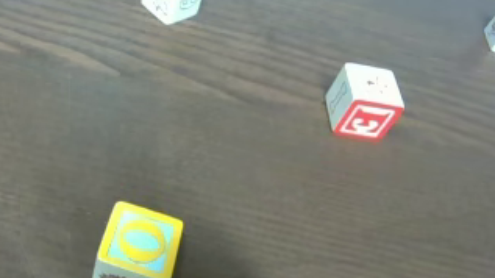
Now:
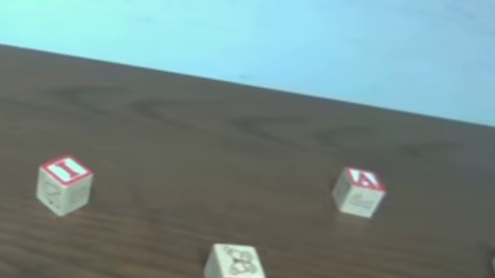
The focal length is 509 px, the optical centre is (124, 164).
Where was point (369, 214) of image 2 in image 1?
out of view
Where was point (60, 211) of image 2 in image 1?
[167, 19]
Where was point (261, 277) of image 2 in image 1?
[398, 103]
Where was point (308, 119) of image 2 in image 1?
out of view
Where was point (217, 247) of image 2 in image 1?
[349, 67]
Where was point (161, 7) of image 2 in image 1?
out of view
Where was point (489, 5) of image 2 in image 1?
out of view
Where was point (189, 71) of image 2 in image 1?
out of view
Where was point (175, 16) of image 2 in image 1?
out of view
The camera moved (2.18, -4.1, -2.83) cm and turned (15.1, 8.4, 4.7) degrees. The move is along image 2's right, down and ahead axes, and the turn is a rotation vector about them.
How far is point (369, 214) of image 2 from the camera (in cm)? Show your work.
In image 1: out of view, so can't triangulate
Depth by eye ~ 45.5 cm
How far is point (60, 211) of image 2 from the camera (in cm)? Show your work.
In image 1: (167, 19)
Lens distortion: small
Corrected for the turn = (167, 19) rotated by (-15.1, -8.4, -4.7) degrees = (86, 157)
Disparity in y = 157 - 211 = -54 px
Pixels from centre = 157 - 164 = -7 px
Depth = (focal length * move down - pixels from centre * move ahead) / disparity = (509 * (-4.1) - (-7) * (-2.83)) / (-54) = (-2086.9 - 19.81) / (-54) = -2106.71 / (-54) = 39.0 cm
